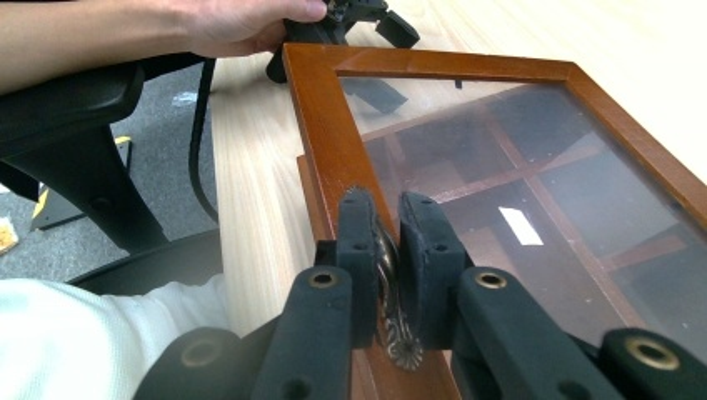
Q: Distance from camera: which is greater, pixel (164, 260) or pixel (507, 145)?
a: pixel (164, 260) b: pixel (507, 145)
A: a
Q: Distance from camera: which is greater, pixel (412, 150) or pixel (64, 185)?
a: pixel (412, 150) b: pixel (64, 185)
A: b
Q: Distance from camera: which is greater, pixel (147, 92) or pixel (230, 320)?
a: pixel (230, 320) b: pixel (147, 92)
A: b
